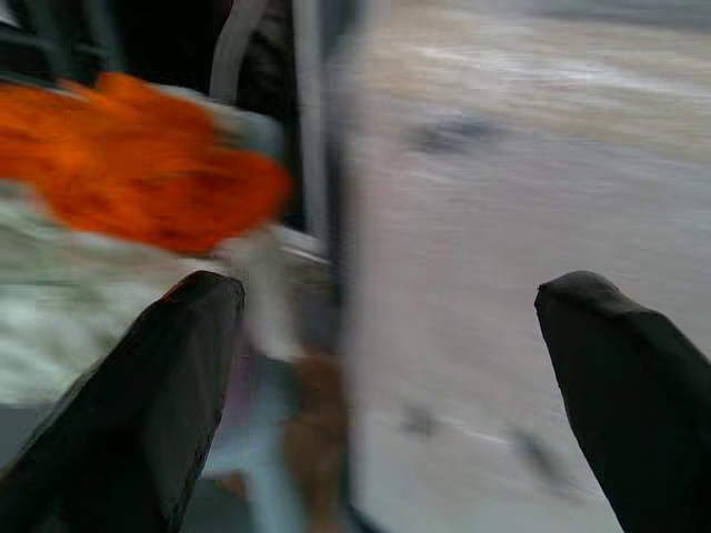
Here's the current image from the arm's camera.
lens-to-pixel (443, 22) distance (meters)	0.292
depth reading for pixel (461, 113) (meters)	0.297
pixel (30, 319) camera range (meters)	0.370
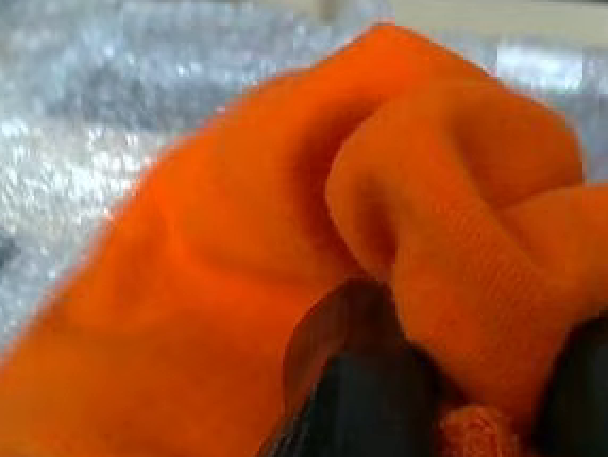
lens-to-pixel (579, 217) distance (meters)	0.075
depth reading for pixel (254, 339) (meters)	0.105
pixel (200, 24) camera range (meters)	0.406
